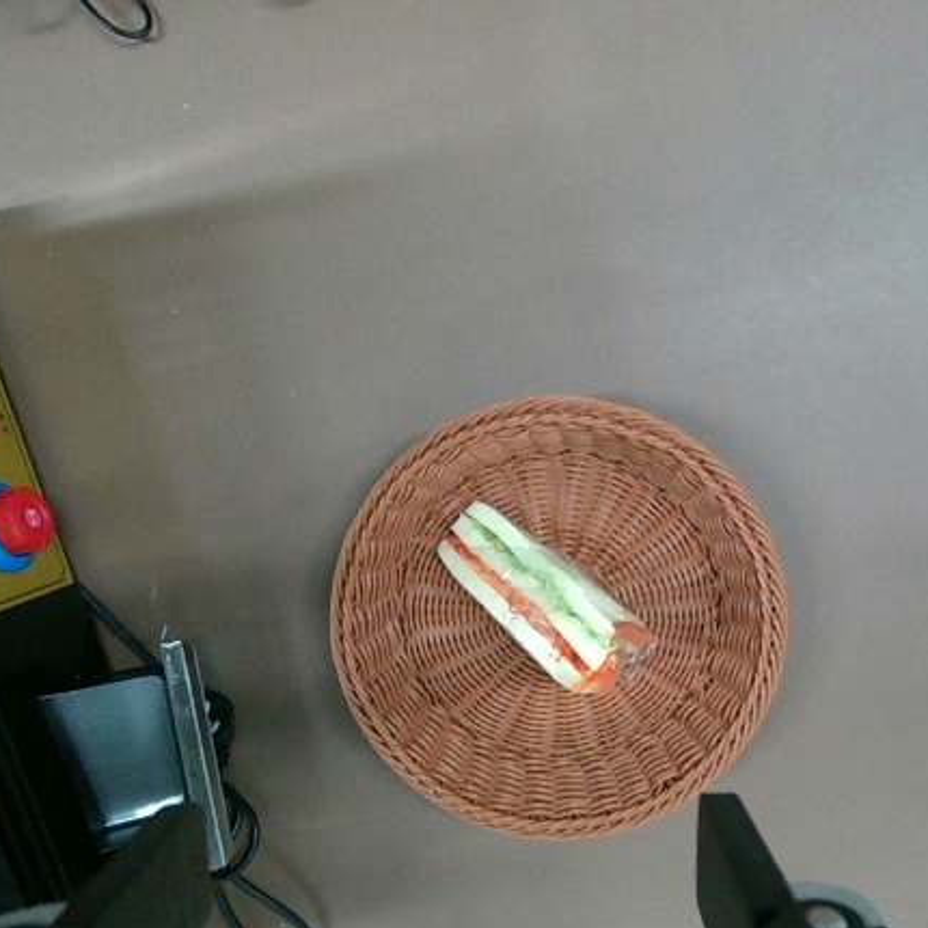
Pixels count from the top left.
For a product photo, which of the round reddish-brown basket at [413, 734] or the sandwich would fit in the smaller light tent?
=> the sandwich
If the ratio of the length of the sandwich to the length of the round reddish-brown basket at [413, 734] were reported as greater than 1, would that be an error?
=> yes
